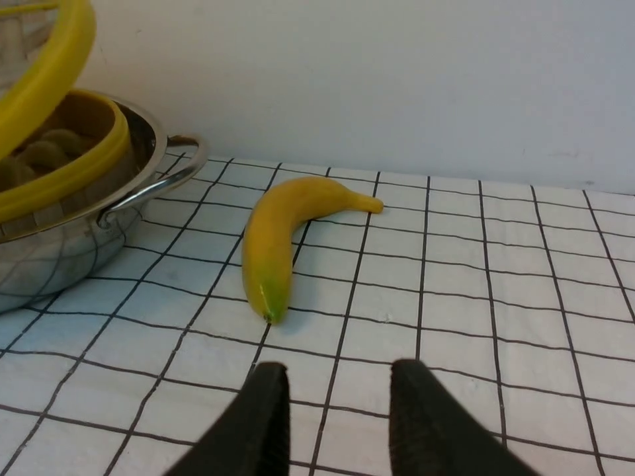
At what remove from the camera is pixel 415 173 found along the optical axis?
22.95 inches

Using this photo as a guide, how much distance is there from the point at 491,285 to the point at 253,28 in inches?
12.06

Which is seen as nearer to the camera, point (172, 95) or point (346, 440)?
point (346, 440)

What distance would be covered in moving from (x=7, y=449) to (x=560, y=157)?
491 millimetres

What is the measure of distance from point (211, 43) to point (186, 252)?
21.4 centimetres

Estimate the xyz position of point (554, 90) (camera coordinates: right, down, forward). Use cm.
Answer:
(20.6, -12.8, 52.4)

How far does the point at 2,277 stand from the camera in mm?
353

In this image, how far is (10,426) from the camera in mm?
311

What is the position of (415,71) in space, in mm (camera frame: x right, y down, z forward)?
(86, -147, 535)

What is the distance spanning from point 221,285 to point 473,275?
0.601 ft

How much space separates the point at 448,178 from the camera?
0.576 metres

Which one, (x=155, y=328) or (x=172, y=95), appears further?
(x=172, y=95)

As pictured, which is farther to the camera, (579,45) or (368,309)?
(579,45)

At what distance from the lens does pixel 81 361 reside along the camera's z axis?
1.153ft

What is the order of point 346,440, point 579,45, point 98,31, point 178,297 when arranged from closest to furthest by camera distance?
point 346,440, point 178,297, point 579,45, point 98,31

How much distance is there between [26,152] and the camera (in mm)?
441

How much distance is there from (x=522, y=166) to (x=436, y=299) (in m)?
0.218

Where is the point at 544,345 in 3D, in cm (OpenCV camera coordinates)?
(14.3, 6.8, 37.7)

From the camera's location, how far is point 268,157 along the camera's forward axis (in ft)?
1.976

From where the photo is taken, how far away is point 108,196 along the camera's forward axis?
14.63 inches

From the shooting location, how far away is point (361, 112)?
56.2cm

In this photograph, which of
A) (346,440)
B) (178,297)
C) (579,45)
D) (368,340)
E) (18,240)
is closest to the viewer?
(346,440)

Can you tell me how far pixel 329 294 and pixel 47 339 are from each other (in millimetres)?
180
